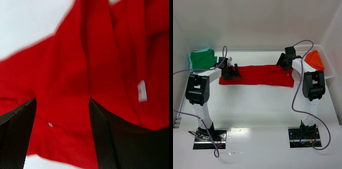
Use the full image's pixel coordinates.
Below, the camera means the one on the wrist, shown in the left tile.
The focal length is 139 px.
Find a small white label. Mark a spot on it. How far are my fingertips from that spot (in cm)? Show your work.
Where the fingertips would meet: at (62, 101), depth ≈ 14.9 cm
Small white label: at (142, 91), depth ≈ 17.3 cm
Forward = object depth − fingertip depth = 17.3 − 14.9 = 2.4 cm
Right of the fingertips ≈ 10.0 cm
Down from the fingertips ≈ -0.9 cm
Total distance = √(forward² + right² + down²) = √(2.4² + 10.0² + (-0.9)²) = 10.3 cm
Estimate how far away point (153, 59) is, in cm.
15.6
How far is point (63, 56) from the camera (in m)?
0.197
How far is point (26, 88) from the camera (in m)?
0.236
